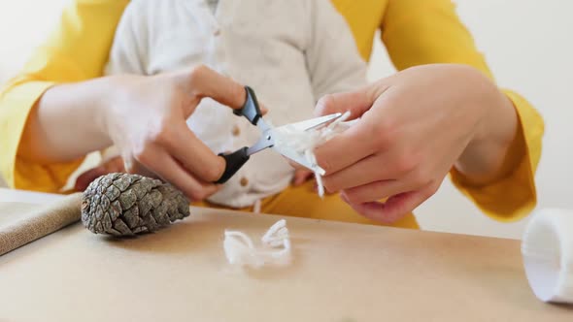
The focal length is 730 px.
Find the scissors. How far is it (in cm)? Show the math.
Position in the image: (266, 138)
Edge pixels: (219, 154), (340, 112)
Span in pixels = √((340 - 219)² + (154 - 112)²) = 128 px
Actual span ≈ 11.3 cm
Distance from the camera = focal length × actual span / span in pixels = 730 × 11.3 / 128 = 64.4 cm
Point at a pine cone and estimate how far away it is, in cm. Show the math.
Position in the image: (131, 205)
Edge pixels: (82, 206), (188, 204)
Span in pixels = √((188 - 82)² + (206 - 204)²) = 106 px
Actual span ≈ 8.4 cm
Distance from the camera = focal length × actual span / span in pixels = 730 × 8.4 / 106 = 57.8 cm
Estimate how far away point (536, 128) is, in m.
0.674
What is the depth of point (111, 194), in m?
0.567
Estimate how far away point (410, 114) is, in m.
0.562
